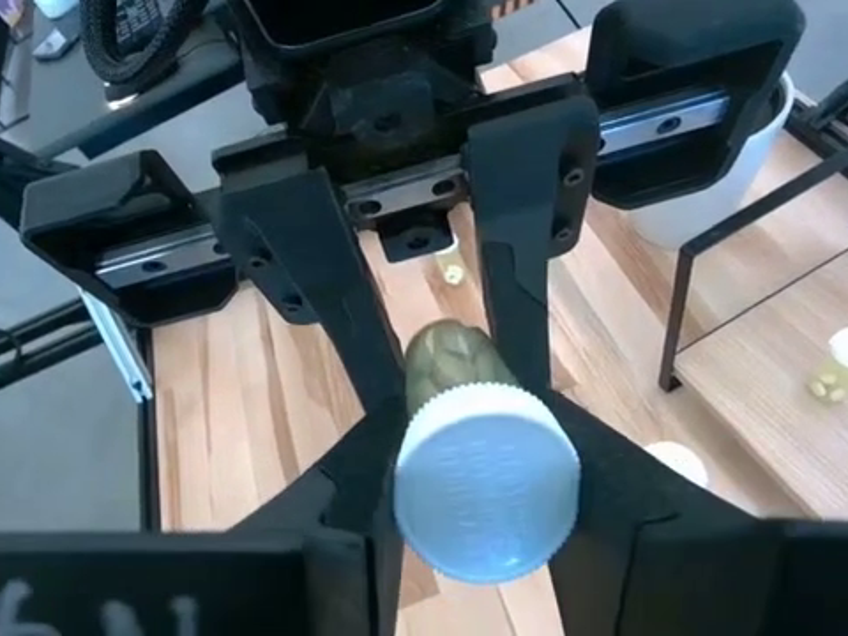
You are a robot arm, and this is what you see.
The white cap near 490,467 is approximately 2.5 centimeters in width.
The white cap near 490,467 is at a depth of 7.6 centimeters.
